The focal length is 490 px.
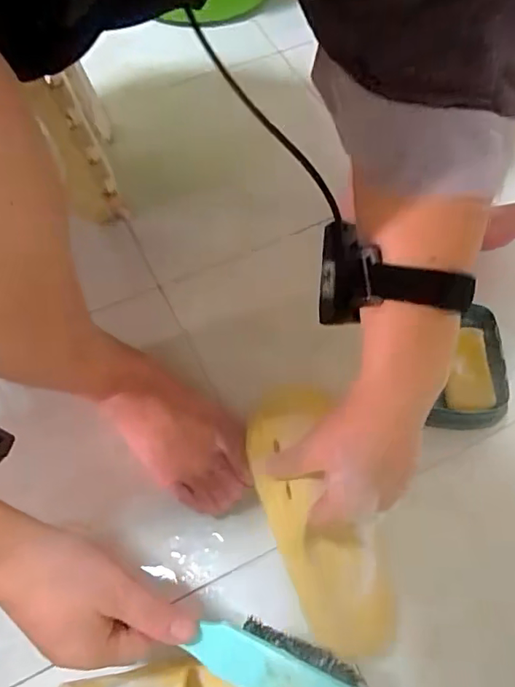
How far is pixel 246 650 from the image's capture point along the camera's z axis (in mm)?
280

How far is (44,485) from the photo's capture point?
469 mm

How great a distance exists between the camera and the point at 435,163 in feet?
0.852

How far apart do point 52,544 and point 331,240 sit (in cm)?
26.9

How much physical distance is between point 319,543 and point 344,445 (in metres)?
0.105

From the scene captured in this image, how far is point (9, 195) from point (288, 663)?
0.928 ft

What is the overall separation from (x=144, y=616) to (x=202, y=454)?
165 millimetres

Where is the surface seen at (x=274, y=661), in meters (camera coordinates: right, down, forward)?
(0.010, 0.193, 0.272)

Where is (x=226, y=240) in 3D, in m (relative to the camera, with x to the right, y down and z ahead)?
(-0.039, -0.128, 0.663)

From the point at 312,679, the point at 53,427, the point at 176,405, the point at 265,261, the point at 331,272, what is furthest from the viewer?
the point at 265,261

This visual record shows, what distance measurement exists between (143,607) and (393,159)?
28.8 centimetres

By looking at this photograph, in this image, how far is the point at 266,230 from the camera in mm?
656

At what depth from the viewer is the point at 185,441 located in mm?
428

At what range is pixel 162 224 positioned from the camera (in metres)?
0.661

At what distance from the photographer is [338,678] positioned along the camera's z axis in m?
0.262

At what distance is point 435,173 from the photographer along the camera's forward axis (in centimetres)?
26.0

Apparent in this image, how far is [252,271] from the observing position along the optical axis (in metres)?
0.651

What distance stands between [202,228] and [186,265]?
54mm

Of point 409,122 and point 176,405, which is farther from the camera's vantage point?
point 176,405

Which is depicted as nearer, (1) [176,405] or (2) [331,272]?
(2) [331,272]

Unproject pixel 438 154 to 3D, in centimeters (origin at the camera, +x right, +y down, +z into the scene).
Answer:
(9.1, -9.2, 25.9)

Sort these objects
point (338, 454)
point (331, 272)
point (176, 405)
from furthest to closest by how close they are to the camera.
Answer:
point (176, 405) → point (331, 272) → point (338, 454)

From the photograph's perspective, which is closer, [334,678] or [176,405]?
[334,678]
